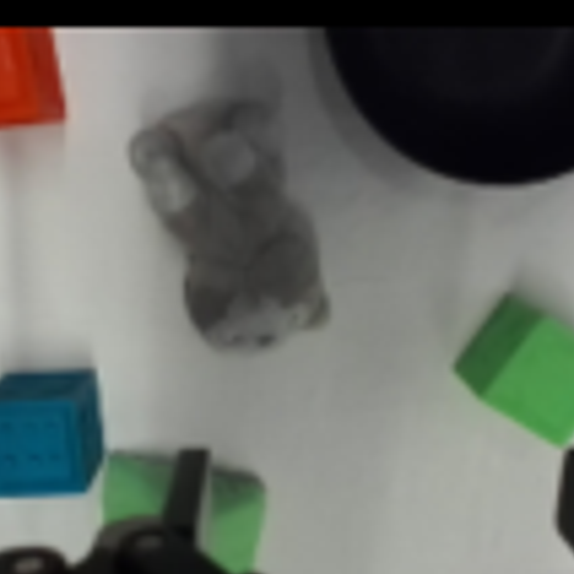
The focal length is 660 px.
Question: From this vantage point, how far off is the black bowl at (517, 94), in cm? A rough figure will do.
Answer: 36

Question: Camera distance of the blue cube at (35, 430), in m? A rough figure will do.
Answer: 0.34

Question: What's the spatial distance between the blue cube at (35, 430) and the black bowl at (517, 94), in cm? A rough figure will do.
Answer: 31

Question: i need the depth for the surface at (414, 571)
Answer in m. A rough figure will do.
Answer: 0.41

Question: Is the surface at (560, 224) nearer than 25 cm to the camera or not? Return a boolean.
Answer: false

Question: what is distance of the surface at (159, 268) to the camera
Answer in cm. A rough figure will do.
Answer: 38

